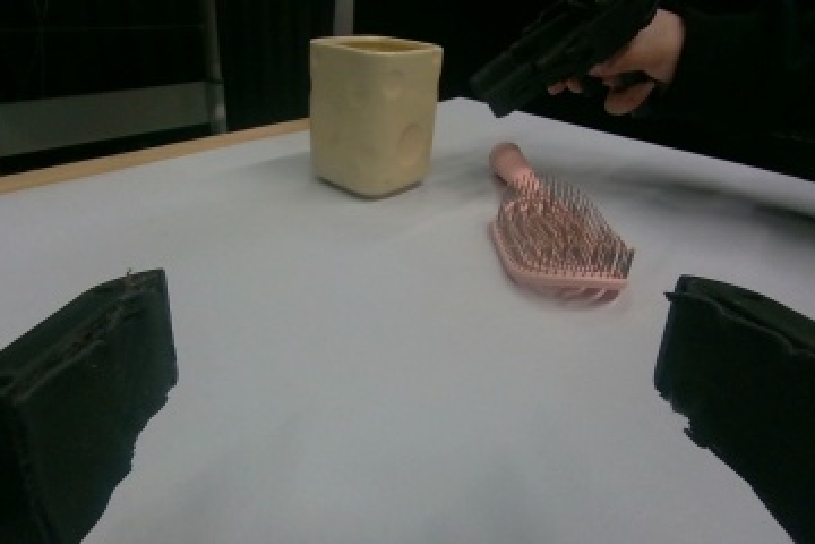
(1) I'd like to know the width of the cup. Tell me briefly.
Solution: Looks like 3.8 in.
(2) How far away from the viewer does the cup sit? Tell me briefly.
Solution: Roughly 13.4 in from the viewpoint.
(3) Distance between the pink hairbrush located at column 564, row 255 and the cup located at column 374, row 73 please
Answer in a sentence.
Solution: It's about 7.0 in.
